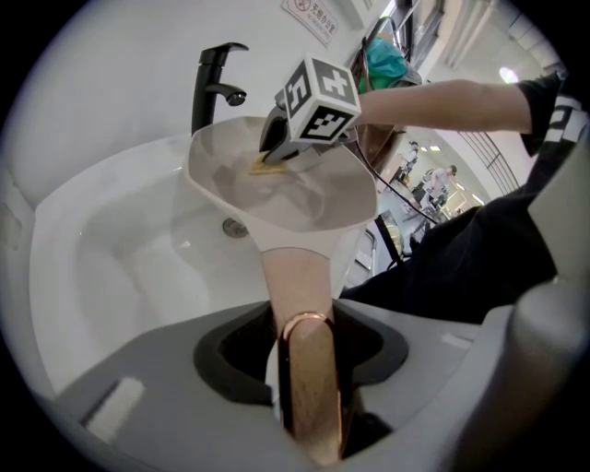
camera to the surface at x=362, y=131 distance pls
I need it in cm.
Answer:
I'd say 42.8 centimeters.
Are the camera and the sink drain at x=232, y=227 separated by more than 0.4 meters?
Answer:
no
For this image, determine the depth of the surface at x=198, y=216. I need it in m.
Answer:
That's 0.271 meters.
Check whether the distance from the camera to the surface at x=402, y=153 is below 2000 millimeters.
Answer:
no
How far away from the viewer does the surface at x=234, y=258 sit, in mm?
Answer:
Its depth is about 262 millimeters.
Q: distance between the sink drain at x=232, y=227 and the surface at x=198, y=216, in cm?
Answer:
Just about 8.2 centimeters.
